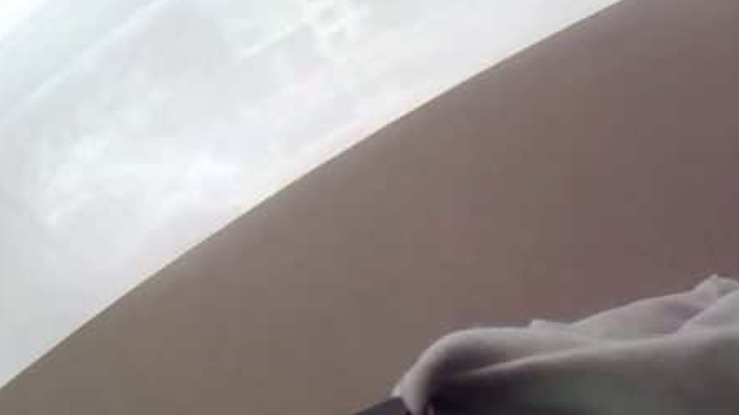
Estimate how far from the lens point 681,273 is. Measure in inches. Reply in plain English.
Around 12.6 in.
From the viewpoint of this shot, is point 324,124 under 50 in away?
Yes.
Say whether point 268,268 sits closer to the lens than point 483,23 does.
Yes.
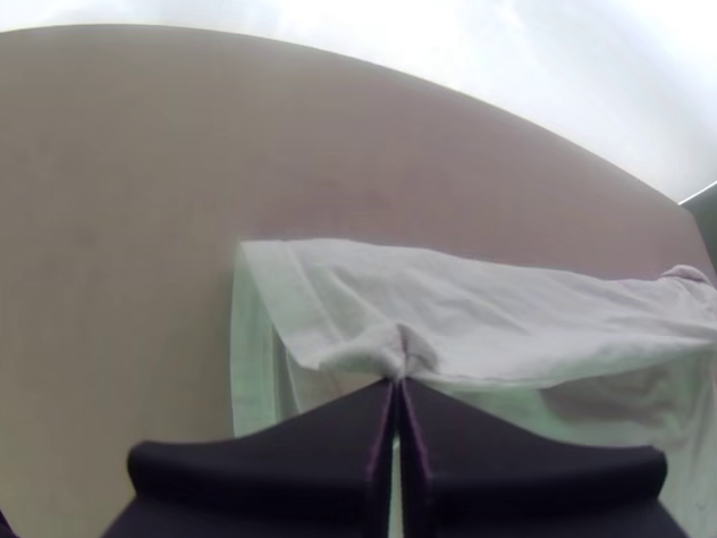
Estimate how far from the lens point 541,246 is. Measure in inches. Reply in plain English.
Around 12.3 in.
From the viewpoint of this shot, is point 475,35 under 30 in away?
Yes.
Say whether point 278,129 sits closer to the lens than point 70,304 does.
No.
